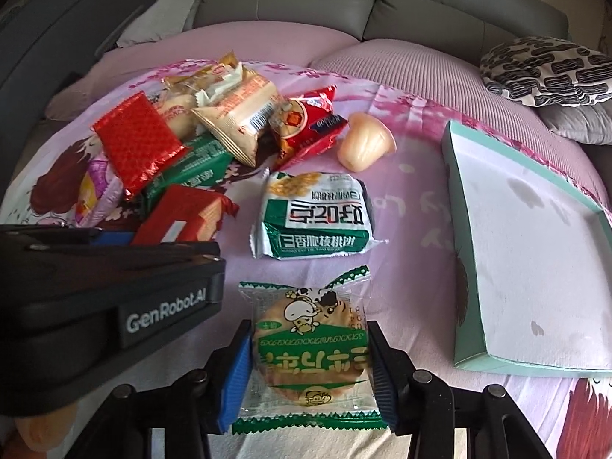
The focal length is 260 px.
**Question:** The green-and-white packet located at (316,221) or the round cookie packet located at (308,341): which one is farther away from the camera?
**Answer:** the green-and-white packet

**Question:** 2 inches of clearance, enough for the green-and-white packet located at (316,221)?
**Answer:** no

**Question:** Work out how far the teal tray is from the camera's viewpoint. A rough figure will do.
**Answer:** 5 inches

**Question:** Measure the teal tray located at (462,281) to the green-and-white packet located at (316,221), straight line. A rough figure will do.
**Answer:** 4 inches

